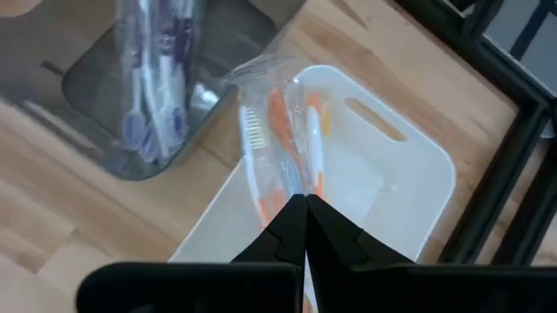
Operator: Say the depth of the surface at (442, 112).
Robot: 300 millimetres
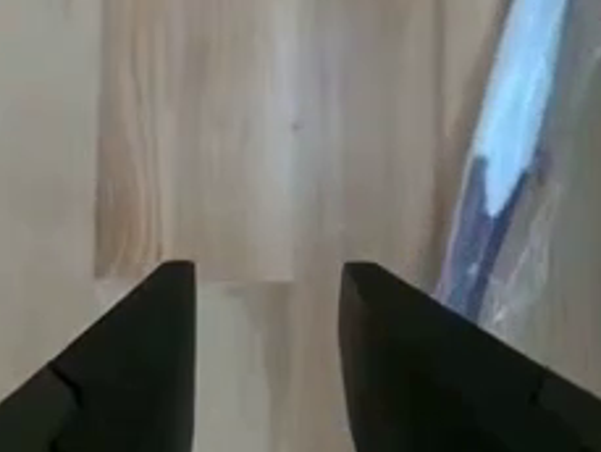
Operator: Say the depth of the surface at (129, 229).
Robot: 182 millimetres
